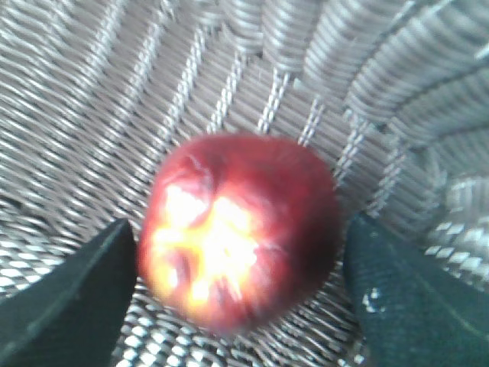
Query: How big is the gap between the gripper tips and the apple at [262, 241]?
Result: 0.031 metres
